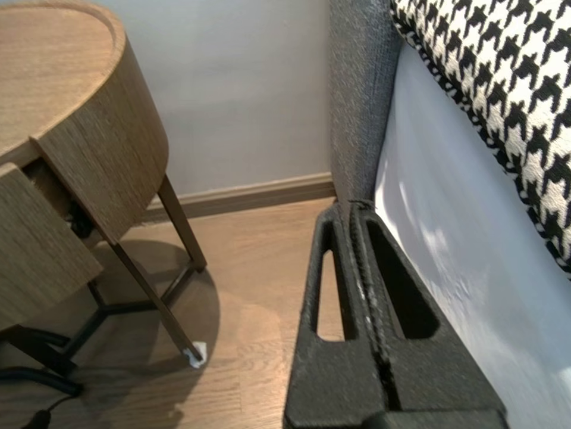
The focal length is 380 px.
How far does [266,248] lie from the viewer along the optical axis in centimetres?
103.0

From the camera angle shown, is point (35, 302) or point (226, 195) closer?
point (35, 302)

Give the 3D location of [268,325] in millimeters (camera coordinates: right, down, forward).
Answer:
(-39, 257, 897)

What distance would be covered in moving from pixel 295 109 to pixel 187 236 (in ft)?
1.226

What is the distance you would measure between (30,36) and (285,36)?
0.400 m

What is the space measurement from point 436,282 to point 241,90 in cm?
55.0

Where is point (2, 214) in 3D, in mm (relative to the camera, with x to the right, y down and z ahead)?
(-239, 0, 320)

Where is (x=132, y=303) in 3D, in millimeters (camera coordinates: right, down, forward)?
(-351, 204, 877)

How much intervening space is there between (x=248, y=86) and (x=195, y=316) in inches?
21.46

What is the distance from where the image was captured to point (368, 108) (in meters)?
0.454

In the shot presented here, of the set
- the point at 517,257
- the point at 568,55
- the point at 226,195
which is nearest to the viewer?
the point at 568,55

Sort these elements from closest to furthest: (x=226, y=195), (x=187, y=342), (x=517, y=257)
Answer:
(x=517, y=257) → (x=187, y=342) → (x=226, y=195)

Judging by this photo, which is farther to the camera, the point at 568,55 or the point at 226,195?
the point at 226,195

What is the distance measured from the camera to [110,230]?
0.425 m

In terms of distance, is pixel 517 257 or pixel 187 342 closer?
pixel 517 257

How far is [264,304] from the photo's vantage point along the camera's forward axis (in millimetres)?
931

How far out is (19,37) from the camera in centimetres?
46.4

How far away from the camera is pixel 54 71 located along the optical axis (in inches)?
15.78

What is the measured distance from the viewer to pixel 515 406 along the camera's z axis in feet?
1.016

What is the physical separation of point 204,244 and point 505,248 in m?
0.861

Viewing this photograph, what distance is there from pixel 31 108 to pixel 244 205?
74.6 cm

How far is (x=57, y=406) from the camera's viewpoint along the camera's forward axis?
0.807 meters

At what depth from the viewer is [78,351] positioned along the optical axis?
884mm
